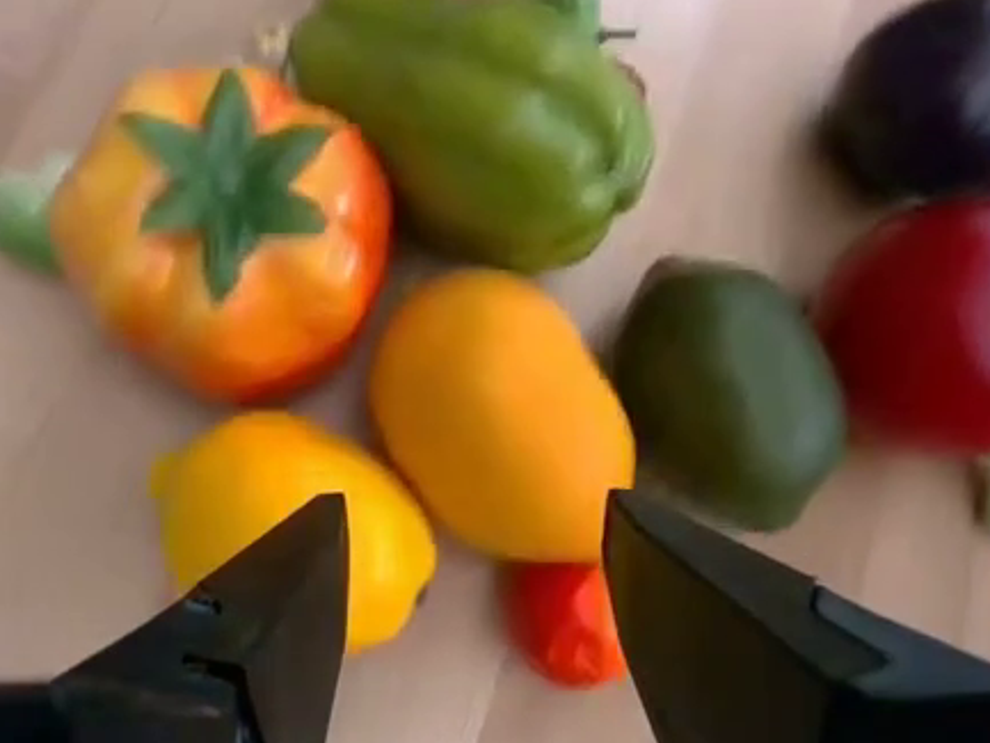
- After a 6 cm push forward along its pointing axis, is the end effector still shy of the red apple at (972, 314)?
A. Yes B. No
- A
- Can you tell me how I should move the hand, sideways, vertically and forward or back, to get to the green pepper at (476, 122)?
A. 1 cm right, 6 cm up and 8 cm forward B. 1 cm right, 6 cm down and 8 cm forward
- A
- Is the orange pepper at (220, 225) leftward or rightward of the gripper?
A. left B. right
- A
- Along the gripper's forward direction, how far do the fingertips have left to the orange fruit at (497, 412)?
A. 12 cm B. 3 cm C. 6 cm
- C
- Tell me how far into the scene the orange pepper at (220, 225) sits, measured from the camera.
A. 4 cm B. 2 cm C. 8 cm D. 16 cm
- D
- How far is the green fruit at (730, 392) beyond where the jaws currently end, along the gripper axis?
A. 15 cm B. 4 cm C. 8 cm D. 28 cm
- C
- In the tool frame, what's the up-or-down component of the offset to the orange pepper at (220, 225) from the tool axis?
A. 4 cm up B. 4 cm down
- A
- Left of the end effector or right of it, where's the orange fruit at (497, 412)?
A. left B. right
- B
